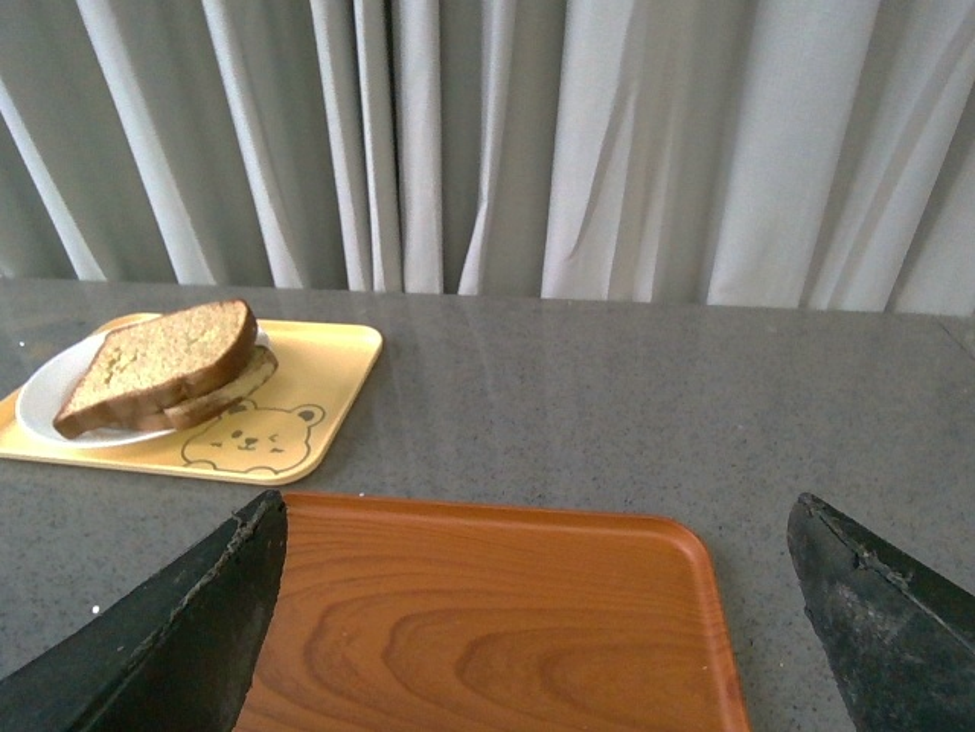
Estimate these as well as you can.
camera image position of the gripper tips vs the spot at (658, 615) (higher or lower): higher
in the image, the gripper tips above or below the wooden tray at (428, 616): above
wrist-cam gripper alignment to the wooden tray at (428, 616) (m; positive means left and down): (0.042, 0.227)
